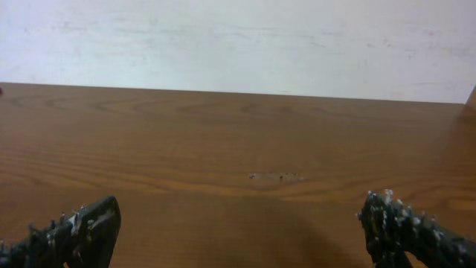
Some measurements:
Question: How far ahead of the fingertips is the small pale scuff @ x=277, y=177, measured along the gripper's pointing direction, in centimeters?
Answer: 22.4

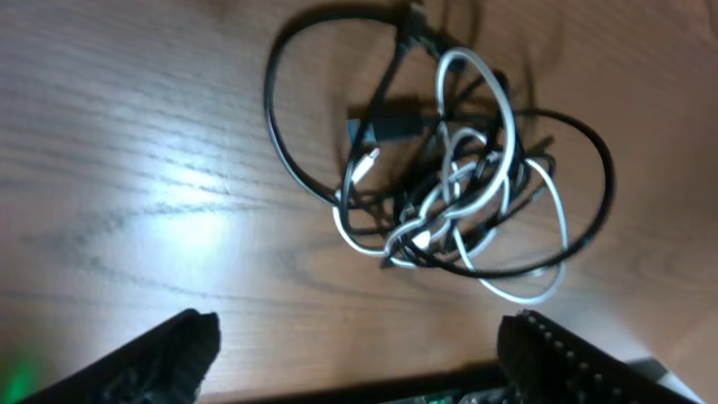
Question: How far ahead of the fingertips is the small plug @ x=376, y=129, measured along the gripper's pointing direction, in centimeters?
Answer: 12.2

